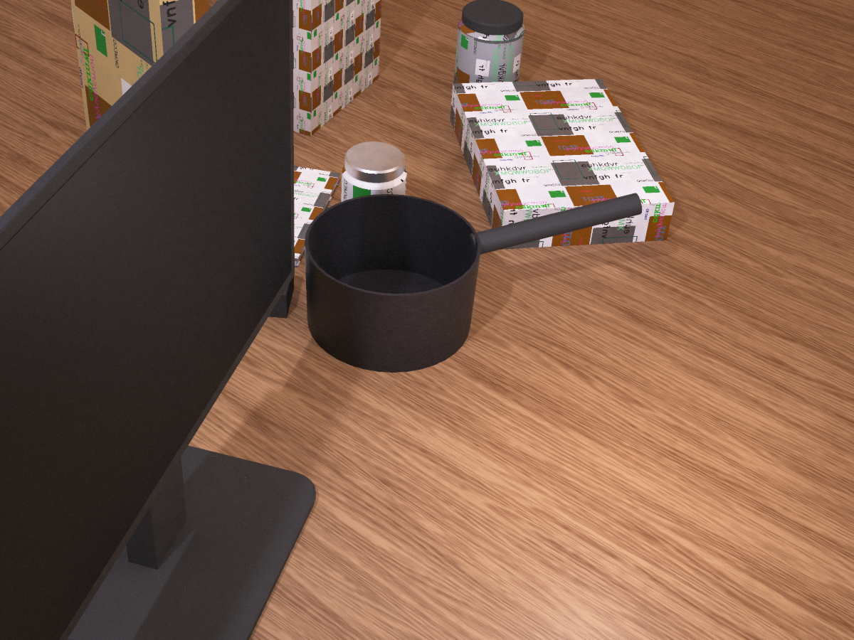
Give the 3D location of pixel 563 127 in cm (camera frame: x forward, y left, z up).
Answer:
(149.2, -16.2, 22.9)

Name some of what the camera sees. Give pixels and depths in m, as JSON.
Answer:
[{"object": "box", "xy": [556, 157], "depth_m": 1.437}, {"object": "pot", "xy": [408, 262], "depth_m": 1.322}]

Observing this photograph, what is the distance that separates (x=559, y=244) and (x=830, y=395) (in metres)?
0.336

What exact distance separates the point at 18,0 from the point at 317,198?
2.202ft

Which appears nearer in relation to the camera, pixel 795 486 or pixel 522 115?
pixel 795 486

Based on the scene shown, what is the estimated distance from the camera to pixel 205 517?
1.035 metres

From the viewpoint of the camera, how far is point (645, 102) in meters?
1.664

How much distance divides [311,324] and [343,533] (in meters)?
0.261

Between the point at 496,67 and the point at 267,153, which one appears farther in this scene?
the point at 496,67

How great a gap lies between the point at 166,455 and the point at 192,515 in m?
0.127

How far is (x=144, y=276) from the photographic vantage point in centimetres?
81.5

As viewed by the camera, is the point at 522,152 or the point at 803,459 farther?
the point at 522,152

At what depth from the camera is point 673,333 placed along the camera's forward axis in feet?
4.201

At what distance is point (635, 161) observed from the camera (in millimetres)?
1441

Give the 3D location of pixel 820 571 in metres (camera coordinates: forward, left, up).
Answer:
(1.043, -0.326, -0.209)

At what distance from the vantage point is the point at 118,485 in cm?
84.9

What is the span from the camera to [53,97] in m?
1.580

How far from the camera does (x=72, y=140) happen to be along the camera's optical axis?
150.2cm
